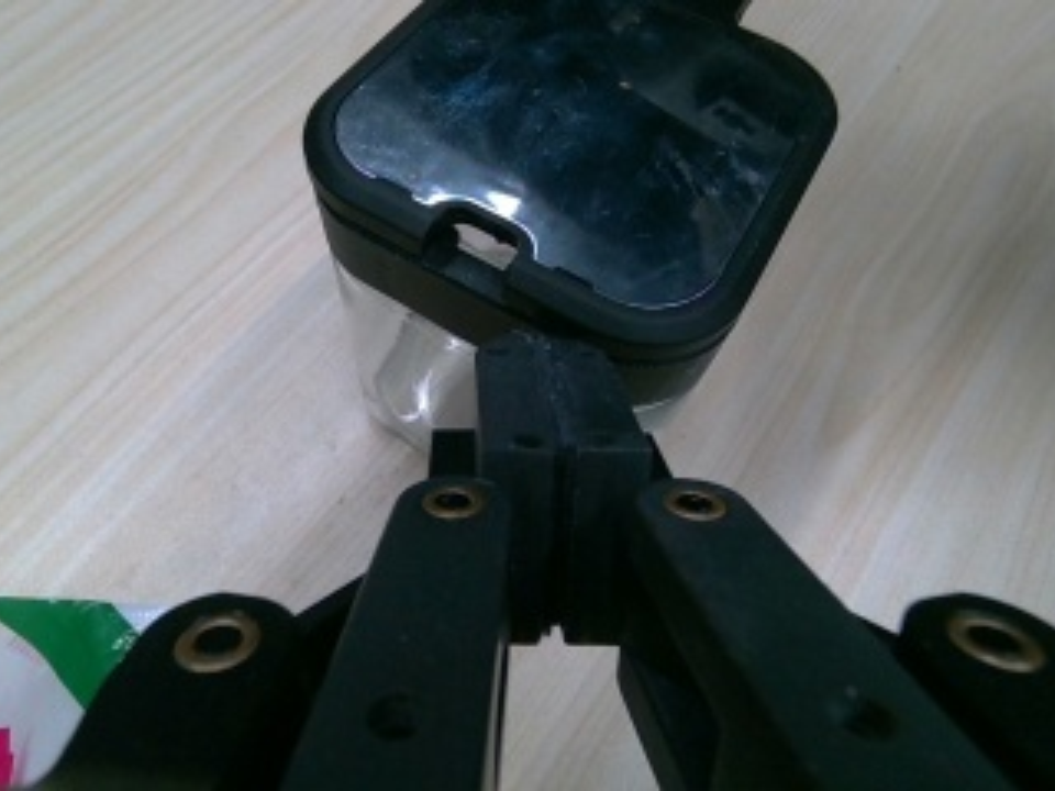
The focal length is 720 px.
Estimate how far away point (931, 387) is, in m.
0.200
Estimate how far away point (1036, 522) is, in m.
0.183
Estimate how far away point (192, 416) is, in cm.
18.3
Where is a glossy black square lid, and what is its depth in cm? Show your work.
Pixel: (608, 130)
Edges: (380, 50), (774, 242)
Size in the image = √((774 - 380)² + (242 - 50)²) = 438 px
Actual size ≈ 7.1 cm
Distance = focal length × actual size / size in the image = 720 × 7.1 / 438 = 11.7 cm
